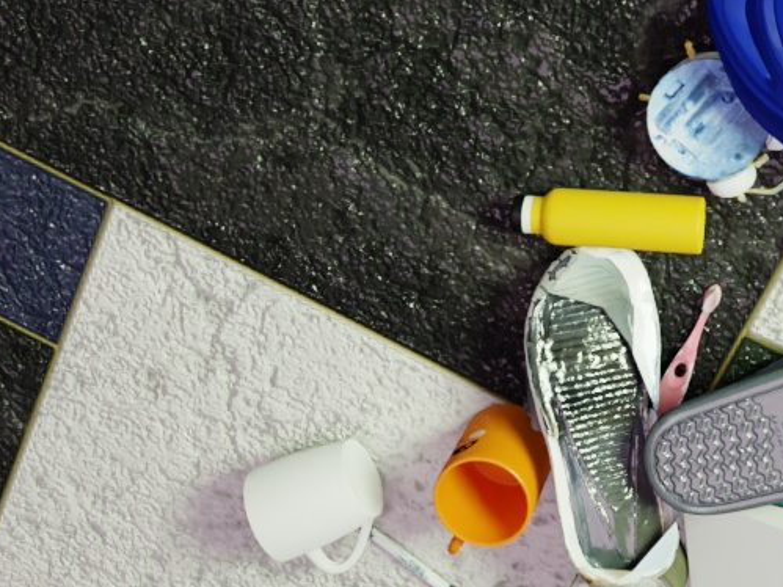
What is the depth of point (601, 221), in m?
1.065
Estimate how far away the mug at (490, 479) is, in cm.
114.5
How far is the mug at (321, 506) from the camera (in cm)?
118.8
